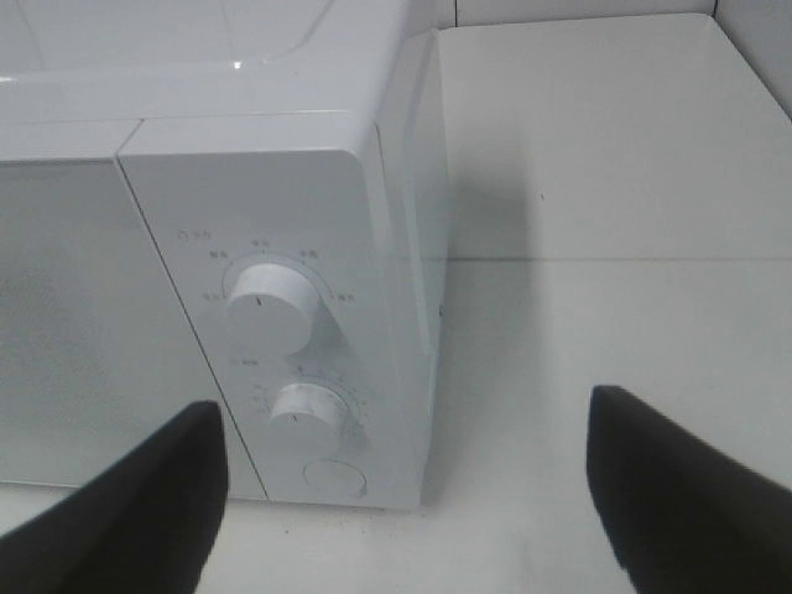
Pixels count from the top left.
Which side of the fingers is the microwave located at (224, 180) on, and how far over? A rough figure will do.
My estimate is 0.06 m to the left.
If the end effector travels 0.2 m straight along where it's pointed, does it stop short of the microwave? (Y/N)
N
